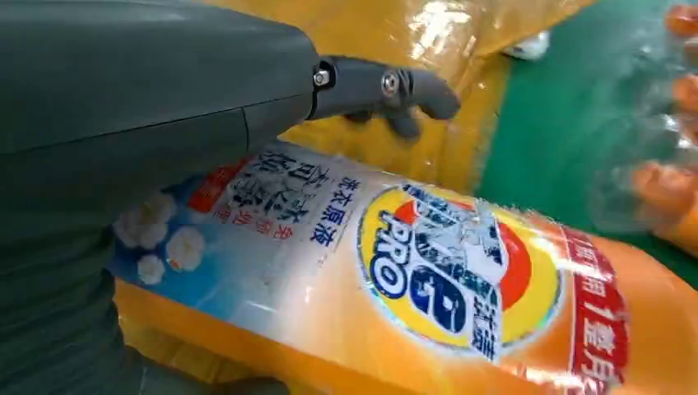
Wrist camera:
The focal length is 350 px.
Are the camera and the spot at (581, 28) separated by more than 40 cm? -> No
